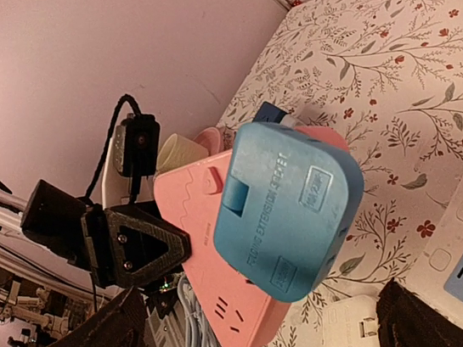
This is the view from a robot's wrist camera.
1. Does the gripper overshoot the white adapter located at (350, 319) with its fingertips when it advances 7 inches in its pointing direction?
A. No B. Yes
B
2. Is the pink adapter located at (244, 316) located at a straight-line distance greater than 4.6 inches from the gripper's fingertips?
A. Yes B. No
B
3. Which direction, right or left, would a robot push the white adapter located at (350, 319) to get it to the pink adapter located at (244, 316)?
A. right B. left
B
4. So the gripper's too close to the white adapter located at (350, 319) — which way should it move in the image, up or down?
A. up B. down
A
